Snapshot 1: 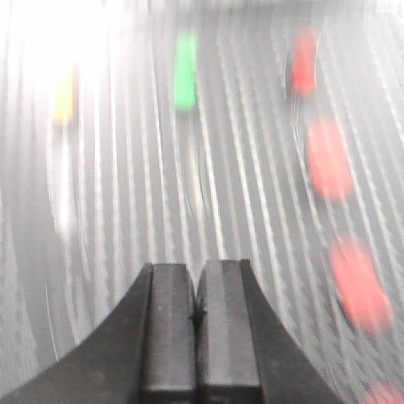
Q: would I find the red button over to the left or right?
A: right
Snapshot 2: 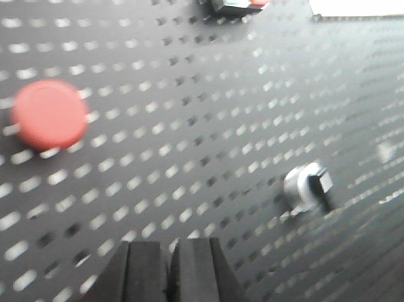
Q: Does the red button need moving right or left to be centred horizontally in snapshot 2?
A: right
